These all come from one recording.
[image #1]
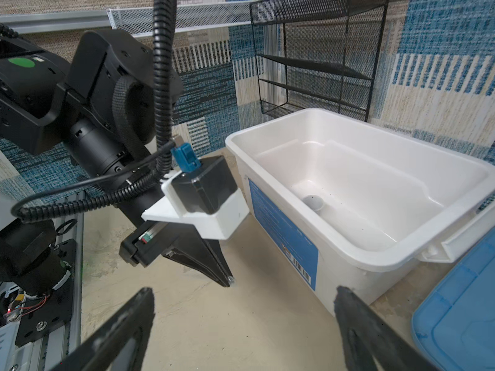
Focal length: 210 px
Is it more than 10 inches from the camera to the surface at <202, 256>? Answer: No.
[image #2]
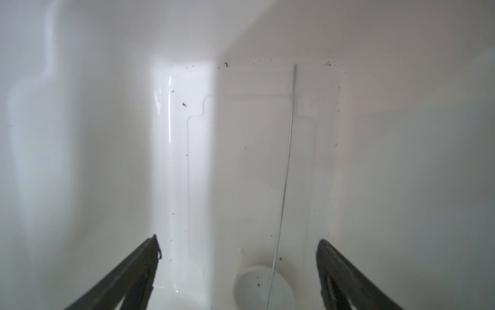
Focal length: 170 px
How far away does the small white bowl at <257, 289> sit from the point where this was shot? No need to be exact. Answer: Roughly 8 inches from the viewpoint.
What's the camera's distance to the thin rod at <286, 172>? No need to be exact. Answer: I'd estimate 7 inches.
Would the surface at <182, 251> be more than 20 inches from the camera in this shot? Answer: No.
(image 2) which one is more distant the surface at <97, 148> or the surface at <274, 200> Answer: the surface at <274, 200>
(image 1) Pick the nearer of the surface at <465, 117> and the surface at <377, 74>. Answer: The closer one is the surface at <465, 117>.
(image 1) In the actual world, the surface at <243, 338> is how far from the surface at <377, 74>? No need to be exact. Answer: Estimated: 24 inches.
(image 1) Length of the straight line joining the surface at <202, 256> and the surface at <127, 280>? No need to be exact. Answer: Just about 11 inches.
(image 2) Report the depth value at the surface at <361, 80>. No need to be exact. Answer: The surface at <361, 80> sits about 6 inches away.
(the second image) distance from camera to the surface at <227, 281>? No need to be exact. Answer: That's 9 inches.
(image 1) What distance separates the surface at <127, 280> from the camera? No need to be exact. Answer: Roughly 15 inches.
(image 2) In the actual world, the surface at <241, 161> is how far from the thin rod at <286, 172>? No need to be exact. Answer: 2 inches or so.
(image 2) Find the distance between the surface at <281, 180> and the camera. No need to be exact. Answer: Estimated at 7 inches.
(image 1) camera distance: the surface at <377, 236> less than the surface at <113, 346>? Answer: No.
